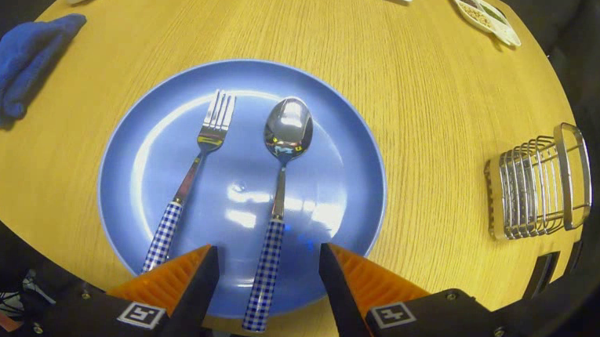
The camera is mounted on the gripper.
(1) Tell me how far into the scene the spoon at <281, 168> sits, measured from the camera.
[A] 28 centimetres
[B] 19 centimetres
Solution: [B] 19 centimetres
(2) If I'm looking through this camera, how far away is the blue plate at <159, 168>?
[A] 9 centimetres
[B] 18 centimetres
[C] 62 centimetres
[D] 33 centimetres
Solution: [B] 18 centimetres
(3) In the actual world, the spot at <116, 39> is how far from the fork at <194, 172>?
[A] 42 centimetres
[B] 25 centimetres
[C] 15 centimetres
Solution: [B] 25 centimetres
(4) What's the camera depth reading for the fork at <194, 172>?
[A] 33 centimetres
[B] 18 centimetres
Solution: [B] 18 centimetres
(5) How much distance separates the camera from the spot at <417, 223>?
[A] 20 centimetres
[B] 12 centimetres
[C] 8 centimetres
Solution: [A] 20 centimetres
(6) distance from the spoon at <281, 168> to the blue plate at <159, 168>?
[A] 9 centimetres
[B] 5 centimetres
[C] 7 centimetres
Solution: [A] 9 centimetres
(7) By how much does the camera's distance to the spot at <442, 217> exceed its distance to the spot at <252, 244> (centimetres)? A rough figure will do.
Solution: 3 centimetres
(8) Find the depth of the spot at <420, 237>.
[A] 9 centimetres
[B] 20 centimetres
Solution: [B] 20 centimetres
